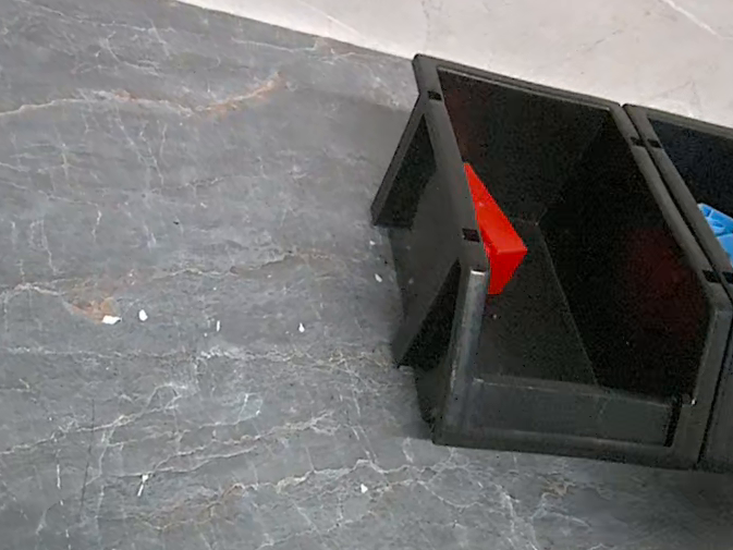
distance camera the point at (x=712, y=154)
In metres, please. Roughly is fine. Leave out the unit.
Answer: 0.44
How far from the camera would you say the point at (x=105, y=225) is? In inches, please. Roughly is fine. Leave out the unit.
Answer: 14
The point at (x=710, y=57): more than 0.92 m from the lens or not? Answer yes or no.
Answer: no
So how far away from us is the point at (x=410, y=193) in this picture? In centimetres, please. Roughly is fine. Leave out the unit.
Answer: 38
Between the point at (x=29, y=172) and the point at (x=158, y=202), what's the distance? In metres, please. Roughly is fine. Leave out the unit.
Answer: 0.06
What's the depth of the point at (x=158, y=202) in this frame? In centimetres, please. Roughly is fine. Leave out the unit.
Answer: 37
